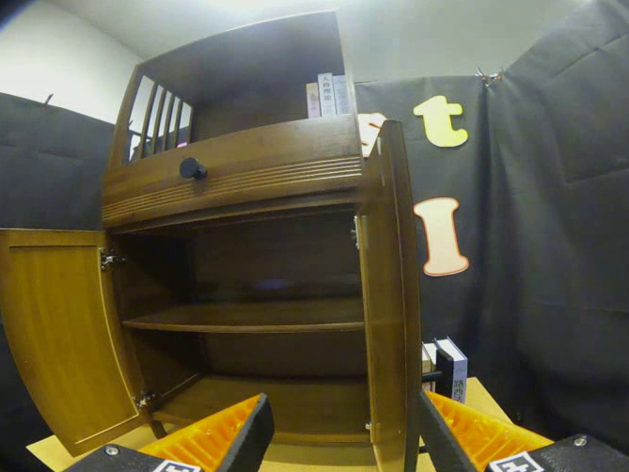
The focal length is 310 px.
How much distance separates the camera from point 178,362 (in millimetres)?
683

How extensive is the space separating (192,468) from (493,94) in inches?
53.87

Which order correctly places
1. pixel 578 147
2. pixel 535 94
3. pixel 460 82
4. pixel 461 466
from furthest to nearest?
pixel 460 82 → pixel 535 94 → pixel 578 147 → pixel 461 466

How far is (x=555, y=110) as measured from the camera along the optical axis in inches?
22.44

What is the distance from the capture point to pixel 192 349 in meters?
0.758

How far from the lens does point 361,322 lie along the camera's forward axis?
1.360 feet

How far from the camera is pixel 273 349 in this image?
2.541ft

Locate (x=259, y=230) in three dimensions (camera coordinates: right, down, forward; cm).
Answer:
(-14.2, -1.6, 75.7)

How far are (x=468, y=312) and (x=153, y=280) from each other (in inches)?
39.27

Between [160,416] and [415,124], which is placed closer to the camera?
[160,416]

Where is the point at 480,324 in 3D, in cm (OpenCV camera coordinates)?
(59.5, 35.3, 91.0)

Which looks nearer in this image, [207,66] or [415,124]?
[207,66]

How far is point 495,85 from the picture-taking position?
0.896 meters

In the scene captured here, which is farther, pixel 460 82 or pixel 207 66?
pixel 460 82

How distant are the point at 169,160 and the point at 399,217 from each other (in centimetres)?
49.0

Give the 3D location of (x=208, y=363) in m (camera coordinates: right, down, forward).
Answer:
(-0.339, 0.435, 0.808)

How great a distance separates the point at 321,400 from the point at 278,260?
1.299 feet

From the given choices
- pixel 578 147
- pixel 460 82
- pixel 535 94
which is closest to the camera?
pixel 578 147

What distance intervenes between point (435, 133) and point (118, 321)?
4.008ft

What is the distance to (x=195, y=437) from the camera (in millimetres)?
88

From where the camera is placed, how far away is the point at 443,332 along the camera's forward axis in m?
0.938

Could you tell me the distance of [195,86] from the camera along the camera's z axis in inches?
29.13

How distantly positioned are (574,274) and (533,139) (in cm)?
48.1
